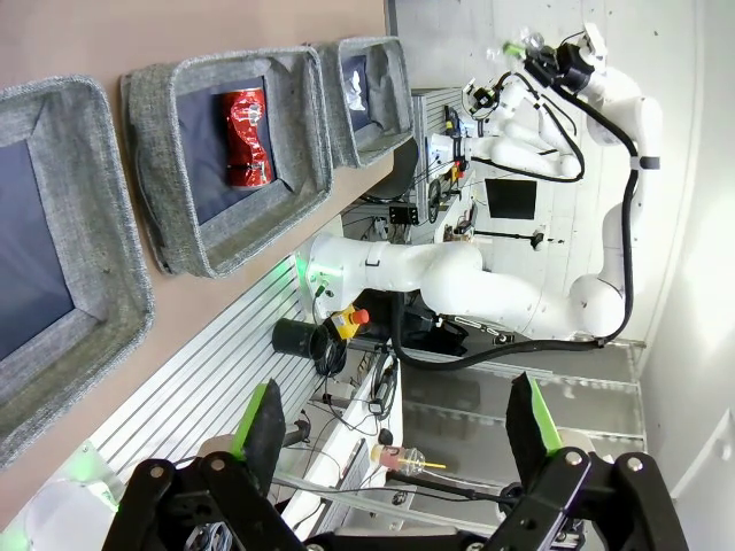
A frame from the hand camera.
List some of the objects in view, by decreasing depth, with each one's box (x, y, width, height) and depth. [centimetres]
1. black monitor: [485, 179, 52, 41]; 276.0 cm
2. black cylindrical cup: [272, 318, 56, 44]; 89.4 cm
3. gray fabric basket: [317, 37, 95, 131]; 82.8 cm
4. gray fabric basket: [122, 47, 211, 231]; 58.1 cm
5. red snack bag: [222, 88, 51, 100]; 47.5 cm
6. gray fabric basket: [0, 76, 154, 392]; 25.9 cm

